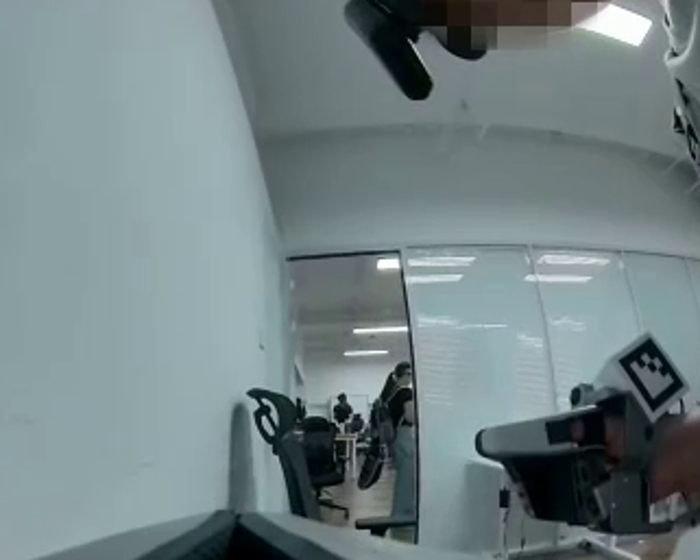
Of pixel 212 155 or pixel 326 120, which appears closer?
pixel 212 155

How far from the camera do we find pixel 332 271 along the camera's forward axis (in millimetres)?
2758

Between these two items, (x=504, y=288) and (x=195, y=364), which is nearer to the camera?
(x=195, y=364)

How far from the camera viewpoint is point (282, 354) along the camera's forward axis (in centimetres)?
202.1

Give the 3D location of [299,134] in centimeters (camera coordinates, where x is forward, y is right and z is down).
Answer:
(279.0, -36.8, -124.5)

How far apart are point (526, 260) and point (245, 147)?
7.693ft

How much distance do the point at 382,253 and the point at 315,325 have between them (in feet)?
3.002

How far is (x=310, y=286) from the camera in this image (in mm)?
2828

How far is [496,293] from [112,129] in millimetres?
2726

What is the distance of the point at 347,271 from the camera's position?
109.30 inches

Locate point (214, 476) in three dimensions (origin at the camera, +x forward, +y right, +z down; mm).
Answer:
(643, -303, 467)

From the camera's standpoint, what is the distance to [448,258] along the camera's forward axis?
272.3cm

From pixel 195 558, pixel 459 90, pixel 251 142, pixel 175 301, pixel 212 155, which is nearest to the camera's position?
pixel 195 558

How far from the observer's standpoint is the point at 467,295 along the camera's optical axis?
2636mm

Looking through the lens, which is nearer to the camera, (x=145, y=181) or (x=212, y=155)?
(x=145, y=181)

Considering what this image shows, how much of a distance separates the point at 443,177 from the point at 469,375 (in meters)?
1.611

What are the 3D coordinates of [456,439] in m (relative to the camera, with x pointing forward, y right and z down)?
(2.247, 0.818, 1.084)

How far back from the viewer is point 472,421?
230.3cm

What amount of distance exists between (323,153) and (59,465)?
9.831 ft

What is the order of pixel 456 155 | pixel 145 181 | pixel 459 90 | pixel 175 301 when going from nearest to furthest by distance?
pixel 145 181, pixel 175 301, pixel 459 90, pixel 456 155

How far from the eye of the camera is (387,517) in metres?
1.129

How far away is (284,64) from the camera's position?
2.199 m

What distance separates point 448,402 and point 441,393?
79 millimetres
